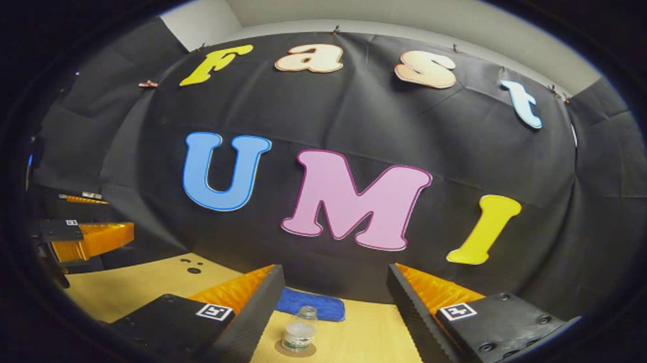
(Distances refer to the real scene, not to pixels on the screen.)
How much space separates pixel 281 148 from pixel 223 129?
0.246m

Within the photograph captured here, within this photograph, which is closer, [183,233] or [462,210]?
[462,210]

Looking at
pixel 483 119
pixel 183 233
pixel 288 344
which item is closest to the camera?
pixel 288 344

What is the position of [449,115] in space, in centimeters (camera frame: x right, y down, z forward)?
(37.6, -24.4, 48.6)

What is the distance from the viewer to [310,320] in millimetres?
294

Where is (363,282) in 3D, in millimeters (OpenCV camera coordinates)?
(125, 364, 558)

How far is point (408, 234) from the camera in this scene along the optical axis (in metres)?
0.524

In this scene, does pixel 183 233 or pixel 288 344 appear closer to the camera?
pixel 288 344

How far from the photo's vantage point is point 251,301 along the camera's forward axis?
81 mm

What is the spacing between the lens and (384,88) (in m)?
0.525

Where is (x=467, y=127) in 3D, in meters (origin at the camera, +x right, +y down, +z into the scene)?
(0.443, -0.213, 0.475)

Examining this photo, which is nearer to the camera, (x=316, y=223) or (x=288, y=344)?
(x=288, y=344)

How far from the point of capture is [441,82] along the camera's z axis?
48.1 centimetres

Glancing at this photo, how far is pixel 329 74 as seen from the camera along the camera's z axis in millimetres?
542

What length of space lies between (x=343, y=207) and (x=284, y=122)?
328 millimetres

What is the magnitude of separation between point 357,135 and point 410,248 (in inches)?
15.91

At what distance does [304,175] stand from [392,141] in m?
0.264

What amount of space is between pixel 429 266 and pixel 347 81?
709 millimetres

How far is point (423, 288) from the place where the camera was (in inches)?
3.50

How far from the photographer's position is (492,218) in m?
0.468

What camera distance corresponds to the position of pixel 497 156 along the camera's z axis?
45.6 cm

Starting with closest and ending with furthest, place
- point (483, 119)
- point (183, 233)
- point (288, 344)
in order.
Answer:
point (288, 344) → point (483, 119) → point (183, 233)

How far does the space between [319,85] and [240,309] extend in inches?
24.64
